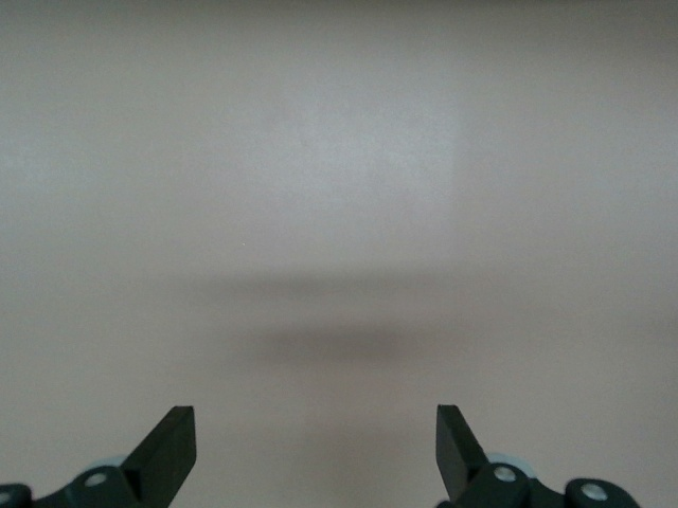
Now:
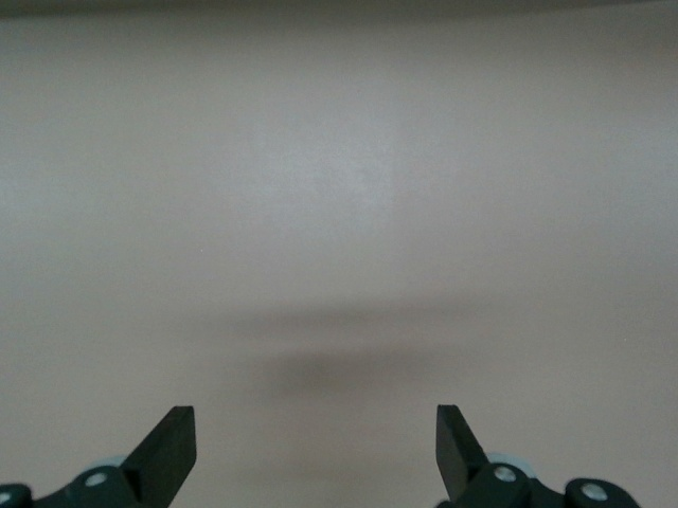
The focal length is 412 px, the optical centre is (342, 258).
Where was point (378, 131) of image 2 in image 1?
[440, 123]
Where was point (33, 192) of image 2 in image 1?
[64, 174]
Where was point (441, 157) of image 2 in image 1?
[505, 154]
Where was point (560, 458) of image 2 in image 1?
[606, 472]
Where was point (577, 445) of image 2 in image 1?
[625, 459]
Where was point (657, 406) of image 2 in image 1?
out of view
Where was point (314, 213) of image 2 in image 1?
[366, 209]
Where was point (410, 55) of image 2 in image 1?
[480, 40]
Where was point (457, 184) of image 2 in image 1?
[520, 184]
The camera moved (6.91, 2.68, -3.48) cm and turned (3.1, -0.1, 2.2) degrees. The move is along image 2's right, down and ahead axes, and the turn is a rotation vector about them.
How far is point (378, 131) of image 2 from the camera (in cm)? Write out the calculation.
In image 1: (440, 123)
Lens distortion: small
Without the rotation = (440, 123) rotated by (-3.1, 0.1, -2.2) degrees = (434, 144)
Shift in x = 434 - 378 = 56 px
Pixels from centre = 434 - 342 = 92 px
Depth = (focal length * move right - pixels from centre * move ahead) / shift = (412 * 6.91 - 92 * (-3.48)) / 56 = (2846.92 - (-320.16)) / 56 = 3167.08 / 56 = 56.6 cm
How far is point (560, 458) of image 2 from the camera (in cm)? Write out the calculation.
In image 1: (606, 472)
Lens distortion: small
Without the rotation = (606, 472) rotated by (-3.1, 0.1, -2.2) degrees = (624, 491)
Shift in x = 624 - 560 = 64 px
Pixels from centre = 624 - 342 = 282 px
Depth = (focal length * move right - pixels from centre * move ahead) / shift = (412 * 6.91 - 282 * (-3.48)) / 64 = (2846.92 - (-981.36)) / 64 = 3828.28 / 64 = 59.8 cm
